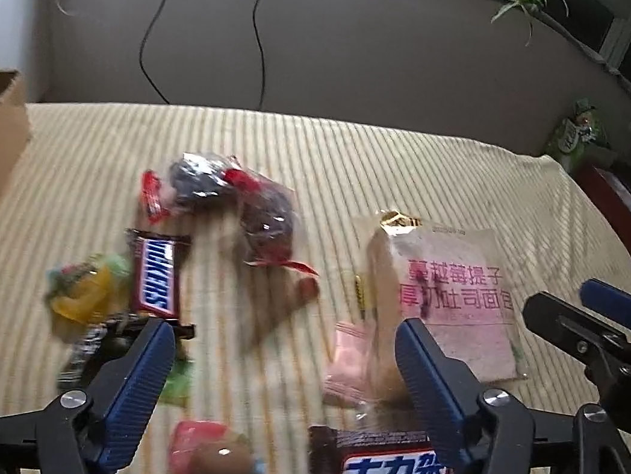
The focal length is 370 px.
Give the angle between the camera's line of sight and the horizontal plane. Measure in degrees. 45°.
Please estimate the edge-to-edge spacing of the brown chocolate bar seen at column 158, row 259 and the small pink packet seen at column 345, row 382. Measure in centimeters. 7.9 cm.
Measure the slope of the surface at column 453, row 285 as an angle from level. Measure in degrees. 12°.
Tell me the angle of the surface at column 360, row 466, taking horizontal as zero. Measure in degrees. 10°.
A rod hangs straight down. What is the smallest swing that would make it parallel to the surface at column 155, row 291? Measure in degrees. 86°.
